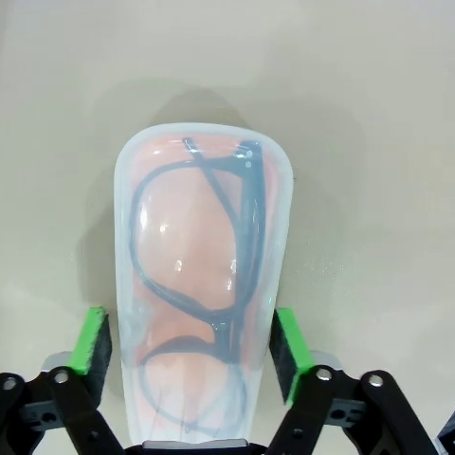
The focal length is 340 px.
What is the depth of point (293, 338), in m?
0.120
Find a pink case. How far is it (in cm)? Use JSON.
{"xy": [196, 237], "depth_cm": 12.0}
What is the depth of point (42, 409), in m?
0.084
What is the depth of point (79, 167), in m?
0.131
